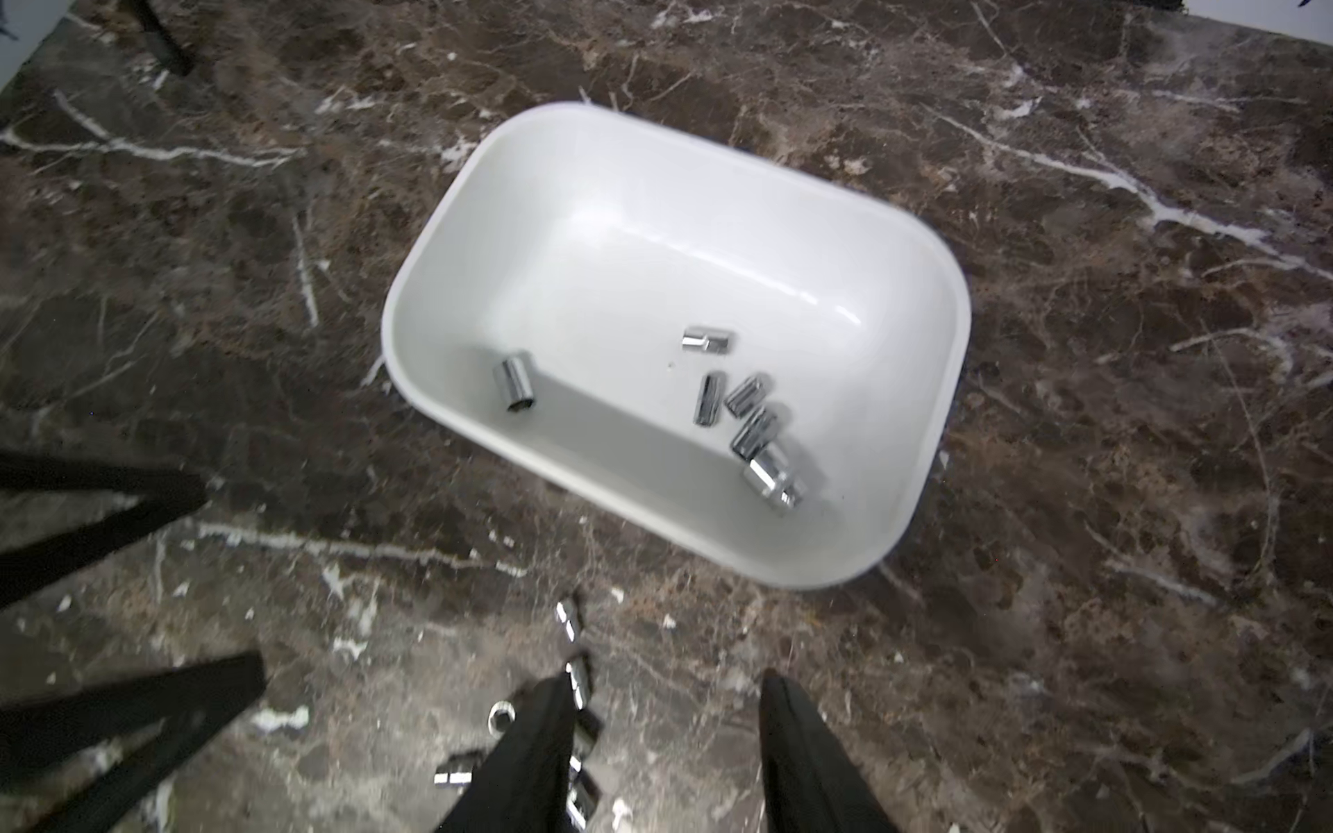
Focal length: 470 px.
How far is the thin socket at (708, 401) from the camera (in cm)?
23.9
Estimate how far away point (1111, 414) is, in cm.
24.4
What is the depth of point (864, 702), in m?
0.22
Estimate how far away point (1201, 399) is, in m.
0.24
